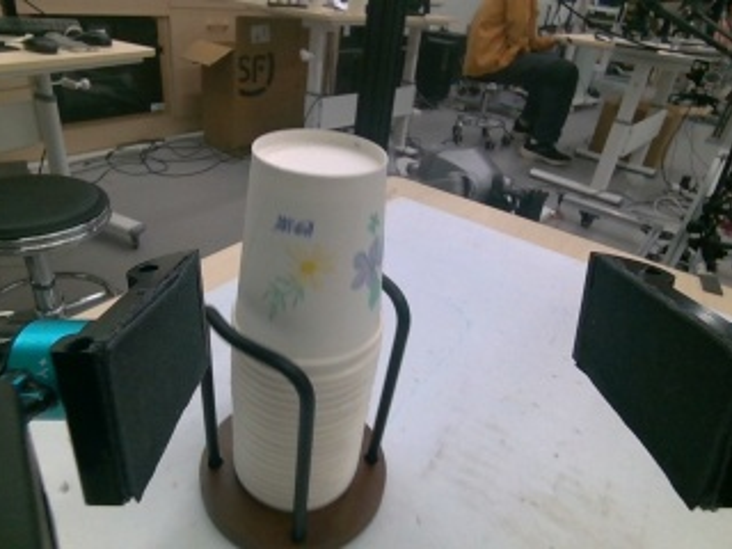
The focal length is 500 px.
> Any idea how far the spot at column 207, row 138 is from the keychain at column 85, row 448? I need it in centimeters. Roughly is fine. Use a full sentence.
No keychain in view, so I can't say.
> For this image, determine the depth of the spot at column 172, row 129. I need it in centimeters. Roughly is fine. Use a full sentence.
The camera sees the spot at column 172, row 129 at a depth of 265 centimetres.
